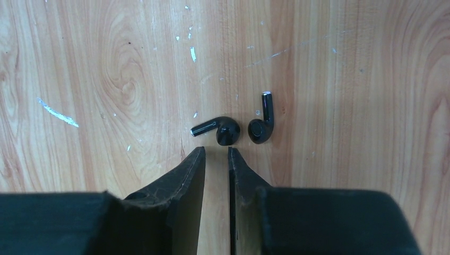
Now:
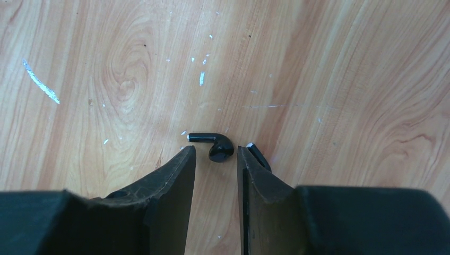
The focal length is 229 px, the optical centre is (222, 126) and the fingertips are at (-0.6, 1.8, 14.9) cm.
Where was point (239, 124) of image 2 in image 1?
[247, 86]
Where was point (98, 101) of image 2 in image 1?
[109, 112]
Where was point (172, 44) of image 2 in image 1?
[153, 32]
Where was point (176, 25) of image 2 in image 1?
[151, 10]
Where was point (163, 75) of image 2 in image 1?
[155, 65]
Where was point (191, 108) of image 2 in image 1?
[194, 87]
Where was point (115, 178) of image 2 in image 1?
[149, 179]
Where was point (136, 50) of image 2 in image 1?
[124, 51]
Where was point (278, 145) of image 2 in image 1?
[297, 94]
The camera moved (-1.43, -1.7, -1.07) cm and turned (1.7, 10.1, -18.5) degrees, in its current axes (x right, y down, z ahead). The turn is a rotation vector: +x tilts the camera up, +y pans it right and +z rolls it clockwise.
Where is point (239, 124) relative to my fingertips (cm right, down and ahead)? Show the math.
Same point in image 1: (247, 86)
Lens distortion: small
With the camera's turn undone = (247, 86) rotated by (-1.7, -10.1, 18.5) degrees = (217, 97)
Shift in y = 97 − 124 = -27 px
Pixels from centre = 97 − 126 = -29 px
Depth = (focal length × move down − pixels from centre × move ahead) ÷ shift = (229 × (-1.7) − (-29) × (-1.07)) ÷ (-27) = (-389.3 − 31.03) ÷ (-27) = -420.33 ÷ (-27) = 15.6 cm
Right of the camera = (x − centre x) × depth ÷ focal length = (239 − 222) × 15.6 ÷ 229 = 1.2 cm
Down from the camera = (y − centre y) × depth ÷ focal length = (124 − 126) × 15.6 ÷ 229 = -0.1 cm
From the fingertips = (right, down, depth) − fingertips = (1.2, -0.1, 15.6) − (-0.6, 1.8, 14.9) = (1.8, -1.9, 0.7) cm
If I closed now, would that point be between the fingertips? no
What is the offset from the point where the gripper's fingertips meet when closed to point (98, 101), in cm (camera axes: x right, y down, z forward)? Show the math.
Same point in image 1: (109, 112)
Lens distortion: small
With the camera's turn undone = (109, 112) rotated by (-1.7, -10.1, 18.5) degrees = (66, 72)
Shift in x = 66 − 98 = -32 px
Pixels from centre = 66 − 222 = -156 px
Depth = (focal length × move right − pixels from centre × move ahead) ÷ shift = (229 × (-1.43) − (-156) × (-1.07)) ÷ (-32) = (-327.47 − 166.92) ÷ (-32) = -494.39 ÷ (-32) = 15.4 cm
Right of the camera = (x − centre x) × depth ÷ focal length = (98 − 222) × 15.4 ÷ 229 = -8.3 cm
Down from the camera = (y − centre y) × depth ÷ focal length = (101 − 126) × 15.4 ÷ 229 = -1.7 cm
From the fingertips = (right, down, depth) − fingertips = (-8.3, -1.7, 15.4) − (-0.6, 1.8, 14.9) = (-7.7, -3.5, 0.5) cm
If I closed now, would that point be between the fingertips? no
